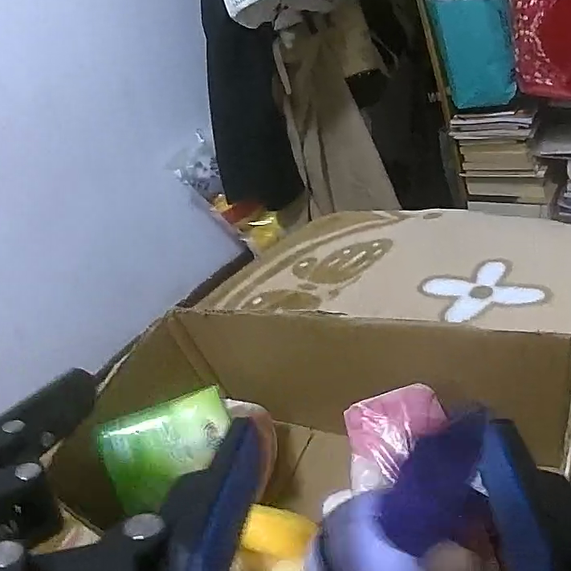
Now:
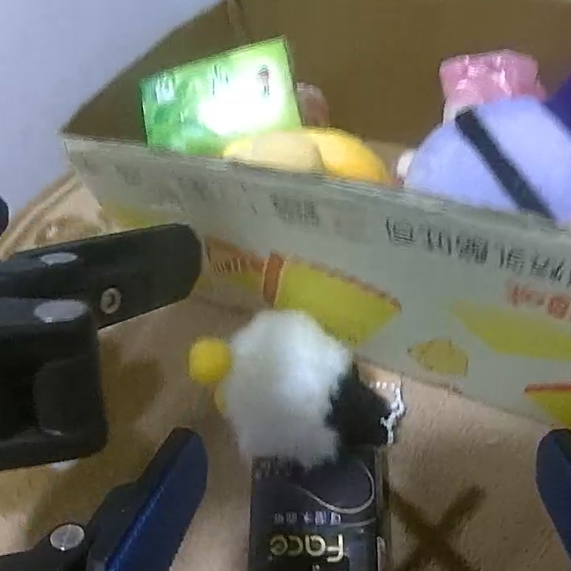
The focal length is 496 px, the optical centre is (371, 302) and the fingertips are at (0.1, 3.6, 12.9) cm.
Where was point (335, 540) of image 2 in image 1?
out of view
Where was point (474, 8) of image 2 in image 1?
[379, 345]
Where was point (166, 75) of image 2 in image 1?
[121, 428]
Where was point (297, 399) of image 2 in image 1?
out of view
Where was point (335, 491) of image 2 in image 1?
out of view
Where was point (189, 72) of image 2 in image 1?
[141, 429]
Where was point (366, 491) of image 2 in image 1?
out of view
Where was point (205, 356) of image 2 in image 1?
out of view
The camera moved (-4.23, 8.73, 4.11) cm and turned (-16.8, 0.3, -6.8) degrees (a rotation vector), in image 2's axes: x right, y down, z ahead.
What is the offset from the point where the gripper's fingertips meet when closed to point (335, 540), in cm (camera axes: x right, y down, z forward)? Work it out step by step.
Same point in image 1: out of view, so can't triangulate
Estimated depth ≈ 15.4 cm
Right of the camera ≈ -1.2 cm
Down from the camera ≈ 8.0 cm
Offset = (right, down, depth) - fingertips = (-1.2, 8.0, 15.4) - (0.1, 3.6, 12.9) = (-1.3, 4.4, 2.5) cm
If I closed now, would that point be between the fingertips? no
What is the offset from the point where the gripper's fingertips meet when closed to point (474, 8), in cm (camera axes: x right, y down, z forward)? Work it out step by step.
Same point in image 1: (379, 345)
Lens distortion: too large to triangulate
Estimated depth ≈ 19.9 cm
Right of the camera ≈ 4.8 cm
Down from the camera ≈ -13.8 cm
Offset = (right, down, depth) - fingertips = (4.8, -13.8, 19.9) - (0.1, 3.6, 12.9) = (4.7, -17.4, 7.0) cm
If I closed now, would that point be between the fingertips? no
